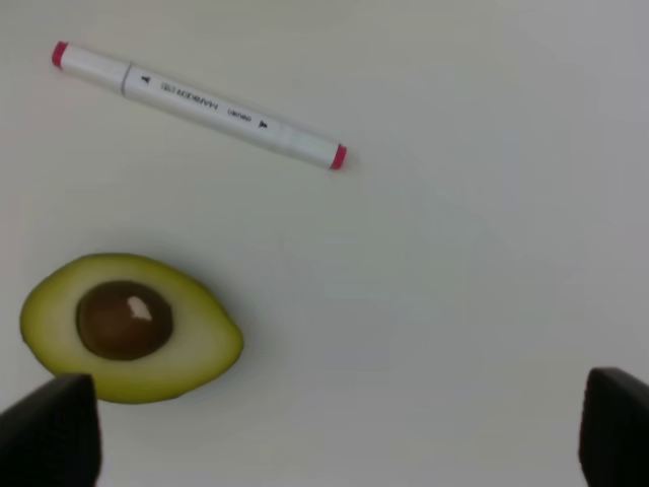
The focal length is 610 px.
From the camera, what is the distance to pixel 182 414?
0.977 ft

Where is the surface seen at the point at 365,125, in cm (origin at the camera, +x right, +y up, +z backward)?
(2.4, 7.1, -35.5)

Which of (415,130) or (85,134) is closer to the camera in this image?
(85,134)

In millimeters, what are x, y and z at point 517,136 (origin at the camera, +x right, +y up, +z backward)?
(118, 68, -376)

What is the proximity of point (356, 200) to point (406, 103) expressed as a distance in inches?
2.74

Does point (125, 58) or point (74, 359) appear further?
point (125, 58)

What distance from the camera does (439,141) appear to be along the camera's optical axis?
0.363 meters

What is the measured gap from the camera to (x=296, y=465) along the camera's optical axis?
30.4 cm

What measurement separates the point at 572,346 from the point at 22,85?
0.329 metres

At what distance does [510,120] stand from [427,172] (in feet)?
0.221

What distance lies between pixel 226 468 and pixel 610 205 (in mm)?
271

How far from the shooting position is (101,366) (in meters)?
0.263

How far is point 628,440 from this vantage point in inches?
4.16

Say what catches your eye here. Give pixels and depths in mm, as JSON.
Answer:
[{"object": "marker", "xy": [198, 105], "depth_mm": 329}]

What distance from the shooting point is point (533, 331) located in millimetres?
348

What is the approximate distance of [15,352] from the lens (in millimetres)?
288

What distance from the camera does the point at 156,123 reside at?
1.073ft
